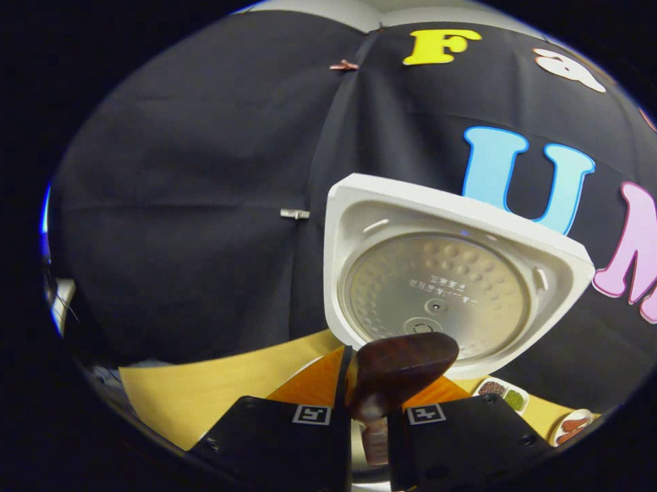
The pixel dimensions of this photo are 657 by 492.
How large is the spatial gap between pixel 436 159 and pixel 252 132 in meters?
0.569

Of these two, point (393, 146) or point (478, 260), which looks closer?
point (478, 260)

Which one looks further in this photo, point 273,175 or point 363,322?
point 273,175

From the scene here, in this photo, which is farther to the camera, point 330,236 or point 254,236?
point 254,236

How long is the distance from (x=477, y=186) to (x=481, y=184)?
0.013m

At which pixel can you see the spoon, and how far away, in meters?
(400,373), 0.056 meters

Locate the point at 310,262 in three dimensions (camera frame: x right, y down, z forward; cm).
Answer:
(-6.3, 6.2, 75.0)

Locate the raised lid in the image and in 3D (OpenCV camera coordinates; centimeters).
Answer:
[454,286], at (10.1, 3.8, 15.4)

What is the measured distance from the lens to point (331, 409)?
0.069 metres

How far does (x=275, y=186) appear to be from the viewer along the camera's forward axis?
0.725m

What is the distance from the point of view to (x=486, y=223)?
0.366ft

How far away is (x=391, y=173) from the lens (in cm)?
53.1

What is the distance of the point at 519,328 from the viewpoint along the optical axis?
0.407ft

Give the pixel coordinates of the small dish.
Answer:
(571,425)

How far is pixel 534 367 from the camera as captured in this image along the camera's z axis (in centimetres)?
28.8

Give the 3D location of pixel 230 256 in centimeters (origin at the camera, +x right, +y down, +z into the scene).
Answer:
(-34.0, 3.9, 70.9)

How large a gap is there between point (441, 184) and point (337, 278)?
42.6cm

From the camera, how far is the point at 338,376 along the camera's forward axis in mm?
99

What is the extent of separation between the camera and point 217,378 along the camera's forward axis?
0.906 feet

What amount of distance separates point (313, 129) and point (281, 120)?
0.426 feet
